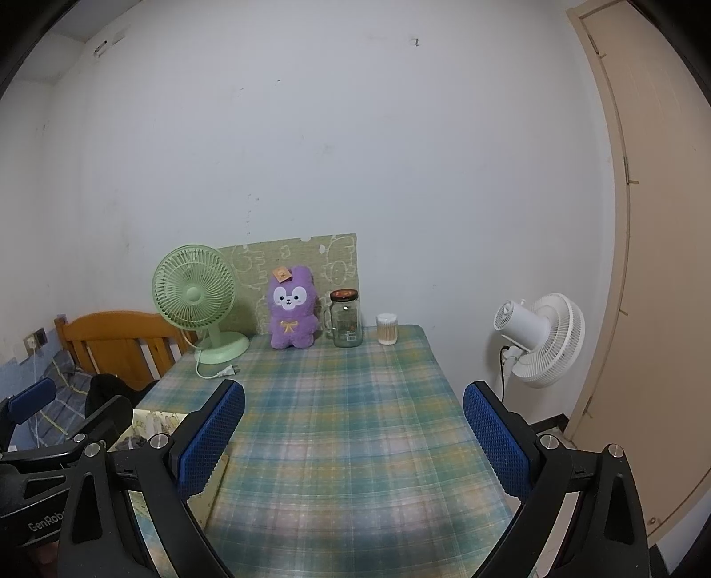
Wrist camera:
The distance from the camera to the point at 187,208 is 0.679 metres.
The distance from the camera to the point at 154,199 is 0.657 metres.
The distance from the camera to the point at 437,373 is 0.562 metres.
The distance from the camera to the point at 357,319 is 0.699 metres.
